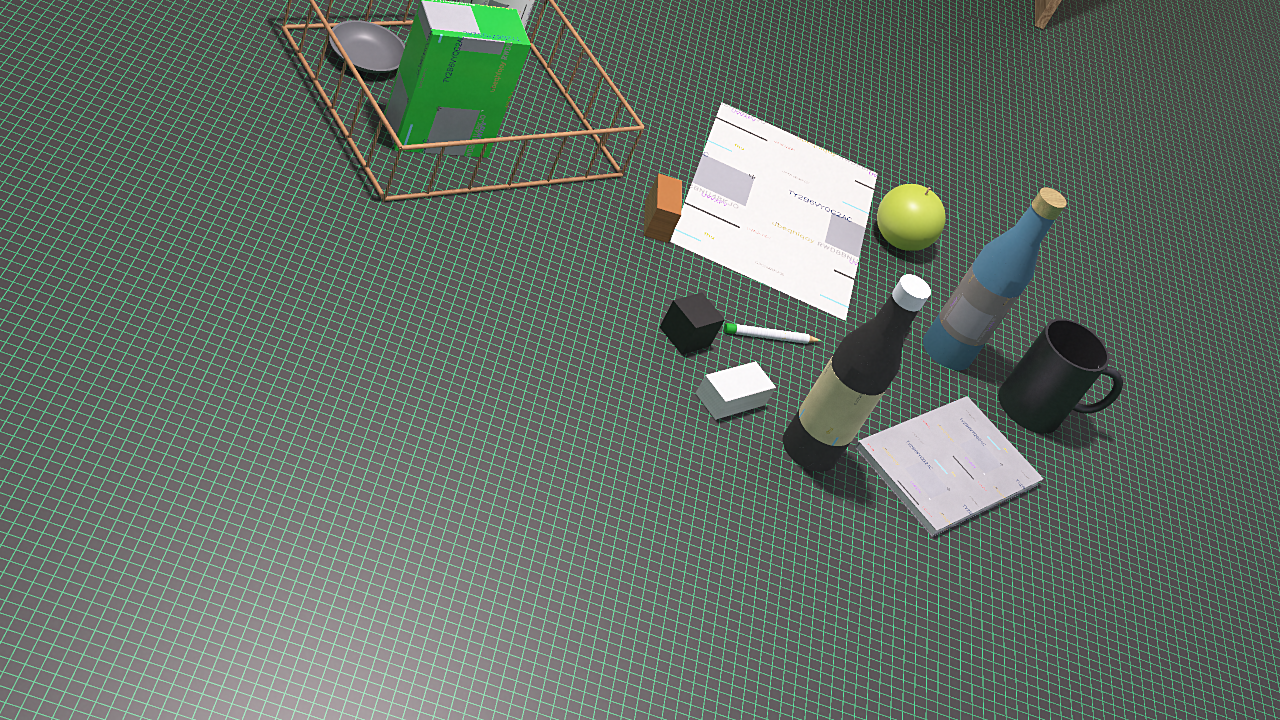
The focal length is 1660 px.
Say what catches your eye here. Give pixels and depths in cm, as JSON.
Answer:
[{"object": "mug", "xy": [1057, 377], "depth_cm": 173.8}, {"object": "bottle", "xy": [991, 286], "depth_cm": 173.4}]

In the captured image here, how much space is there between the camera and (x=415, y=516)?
141.3cm

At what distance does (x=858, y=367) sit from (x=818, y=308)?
279 mm

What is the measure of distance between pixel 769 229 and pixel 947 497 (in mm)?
394

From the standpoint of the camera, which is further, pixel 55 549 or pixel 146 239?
pixel 146 239

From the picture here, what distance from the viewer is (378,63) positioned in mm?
1821

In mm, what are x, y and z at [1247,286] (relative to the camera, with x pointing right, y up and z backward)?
(791, 96, -2156)

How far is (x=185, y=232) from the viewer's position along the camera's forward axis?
1547 millimetres

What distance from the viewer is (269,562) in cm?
132.9

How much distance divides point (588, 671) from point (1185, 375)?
0.945m

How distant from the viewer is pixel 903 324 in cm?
150.8

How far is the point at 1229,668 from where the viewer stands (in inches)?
64.70

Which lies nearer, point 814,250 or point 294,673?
point 294,673

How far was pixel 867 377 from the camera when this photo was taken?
153.5 cm

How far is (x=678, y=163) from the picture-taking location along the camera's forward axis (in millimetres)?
1898

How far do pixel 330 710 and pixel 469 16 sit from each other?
2.445ft

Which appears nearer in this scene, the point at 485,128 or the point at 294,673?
the point at 294,673

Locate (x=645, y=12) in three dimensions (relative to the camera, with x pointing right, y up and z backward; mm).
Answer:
(7, 439, -2095)
